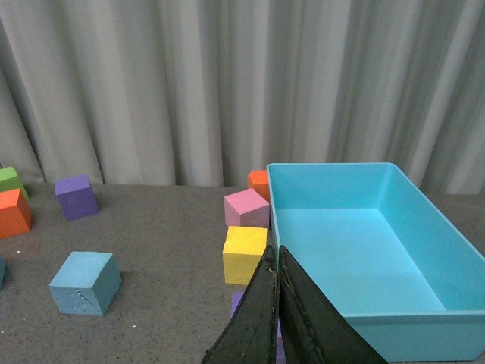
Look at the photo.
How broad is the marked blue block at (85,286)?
87 mm
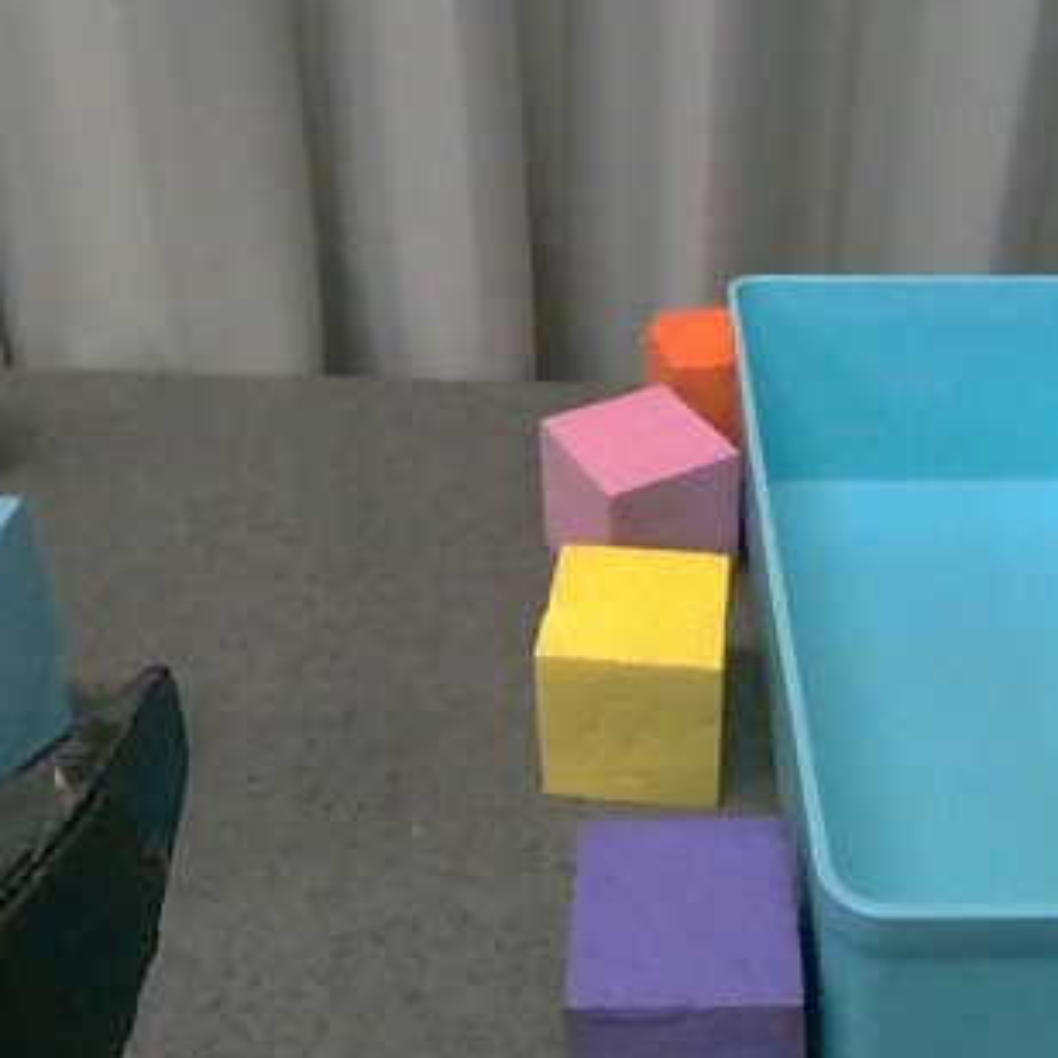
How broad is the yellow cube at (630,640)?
59 mm
